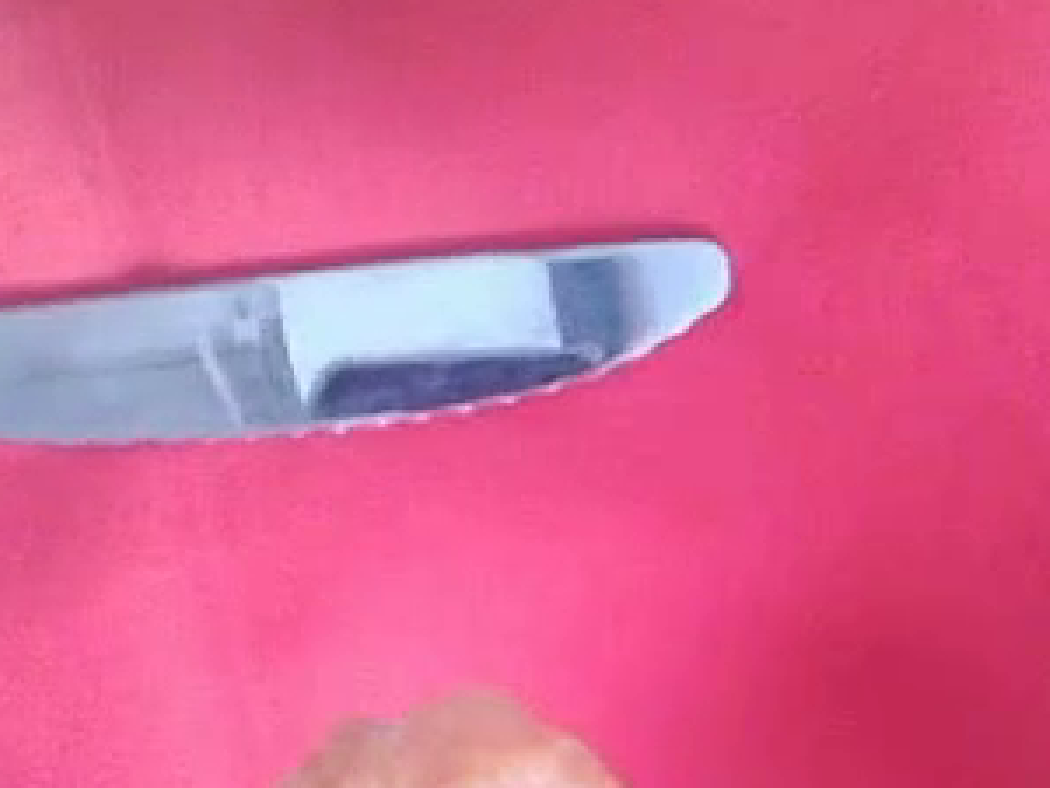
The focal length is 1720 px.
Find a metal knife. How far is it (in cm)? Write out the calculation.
Pixel: (386, 341)
Opposite edges: (59, 303), (76, 442)
Size in the image = sqrt((76 - 59)^2 + (442 - 303)^2) = 140 px
True size ≈ 1.5 cm
Distance = focal length * true size / size in the image = 1720 * 1.5 / 140 = 18.4 cm
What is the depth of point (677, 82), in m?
0.183
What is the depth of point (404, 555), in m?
0.191
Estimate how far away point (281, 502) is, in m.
0.191
